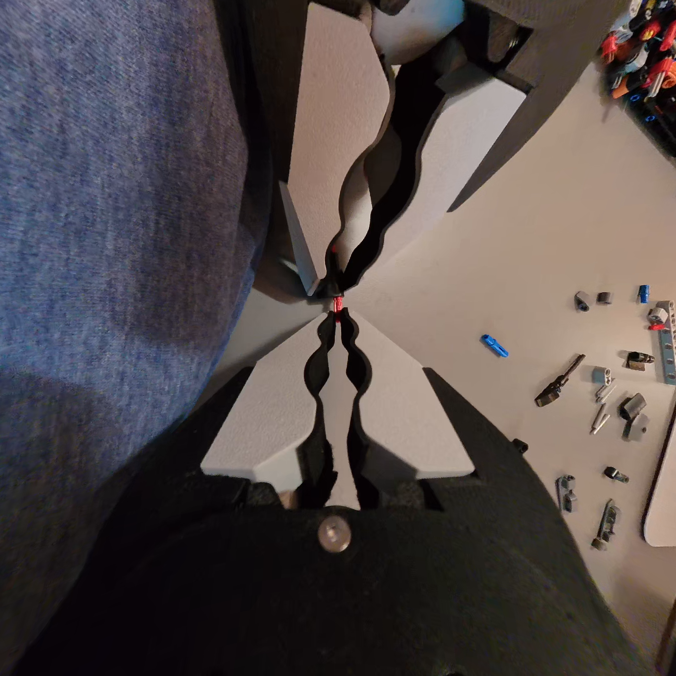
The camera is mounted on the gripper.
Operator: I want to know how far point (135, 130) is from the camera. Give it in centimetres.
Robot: 6.1
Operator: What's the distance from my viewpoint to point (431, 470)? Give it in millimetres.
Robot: 64
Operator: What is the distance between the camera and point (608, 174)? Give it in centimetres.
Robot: 22.1
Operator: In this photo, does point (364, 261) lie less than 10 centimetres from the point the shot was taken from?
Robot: No
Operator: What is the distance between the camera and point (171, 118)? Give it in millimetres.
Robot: 65
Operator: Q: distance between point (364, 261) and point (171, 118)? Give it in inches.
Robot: 3.4
